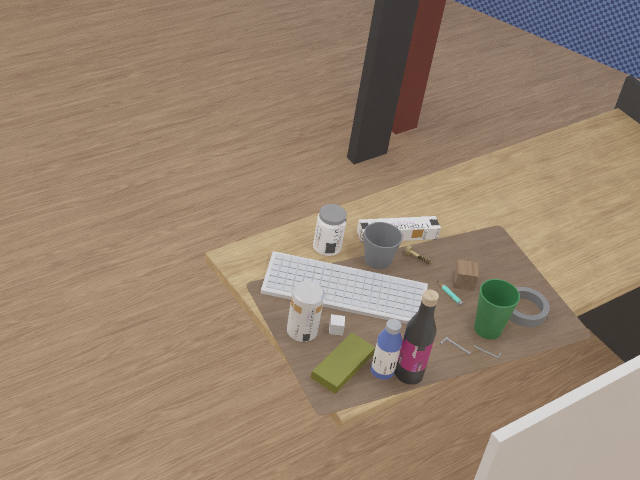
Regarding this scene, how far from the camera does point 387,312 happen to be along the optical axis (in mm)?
2270

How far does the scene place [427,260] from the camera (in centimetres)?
241.2

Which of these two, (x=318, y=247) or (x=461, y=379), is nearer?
(x=318, y=247)

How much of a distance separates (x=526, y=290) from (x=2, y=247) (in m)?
1.788

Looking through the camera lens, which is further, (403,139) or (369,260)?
(403,139)

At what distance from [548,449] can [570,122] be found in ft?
9.047

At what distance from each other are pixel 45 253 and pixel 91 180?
39.7 cm

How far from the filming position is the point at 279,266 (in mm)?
2332

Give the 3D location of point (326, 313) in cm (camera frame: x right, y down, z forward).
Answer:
(1.4, 15.9, 226.6)

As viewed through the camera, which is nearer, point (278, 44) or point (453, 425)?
point (453, 425)

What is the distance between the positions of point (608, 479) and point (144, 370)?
146.1 centimetres

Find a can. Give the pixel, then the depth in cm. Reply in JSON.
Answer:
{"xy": [305, 311], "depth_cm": 212.9}

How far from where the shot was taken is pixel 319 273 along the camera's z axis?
2333 millimetres

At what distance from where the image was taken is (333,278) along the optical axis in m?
2.326

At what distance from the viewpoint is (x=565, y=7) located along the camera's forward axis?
15.290ft

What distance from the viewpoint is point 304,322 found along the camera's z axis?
7.056ft

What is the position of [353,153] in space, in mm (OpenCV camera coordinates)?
(124, -321, 3888)

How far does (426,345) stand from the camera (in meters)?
2.070
